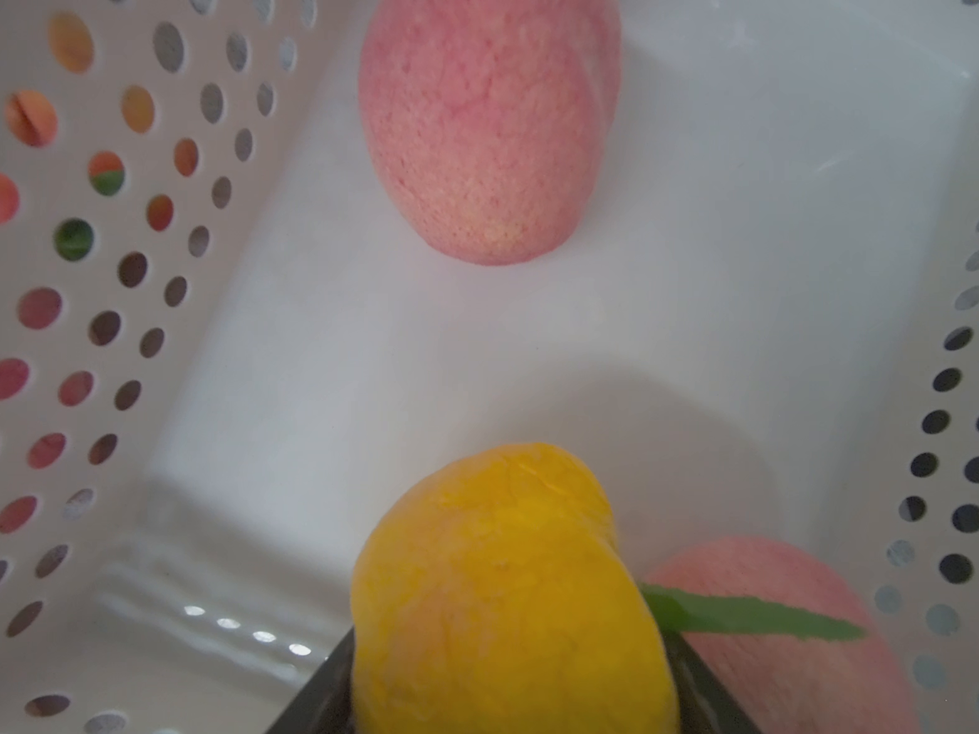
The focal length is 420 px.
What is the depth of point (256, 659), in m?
0.136
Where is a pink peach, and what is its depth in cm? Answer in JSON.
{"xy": [488, 82], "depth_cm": 8.7}
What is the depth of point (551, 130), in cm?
9.5
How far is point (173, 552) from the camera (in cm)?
13.4
